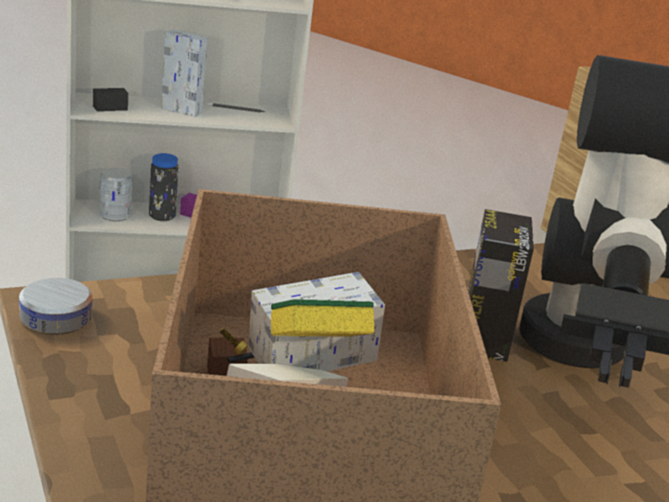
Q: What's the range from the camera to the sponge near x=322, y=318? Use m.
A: 0.97 m
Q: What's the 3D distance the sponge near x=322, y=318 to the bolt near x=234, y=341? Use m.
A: 0.18 m
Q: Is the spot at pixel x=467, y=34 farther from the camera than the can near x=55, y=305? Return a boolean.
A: True
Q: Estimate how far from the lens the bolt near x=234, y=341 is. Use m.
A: 1.11 m
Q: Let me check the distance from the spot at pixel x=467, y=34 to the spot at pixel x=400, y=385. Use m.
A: 3.87 m
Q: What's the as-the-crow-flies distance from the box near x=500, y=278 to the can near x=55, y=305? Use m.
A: 0.53 m
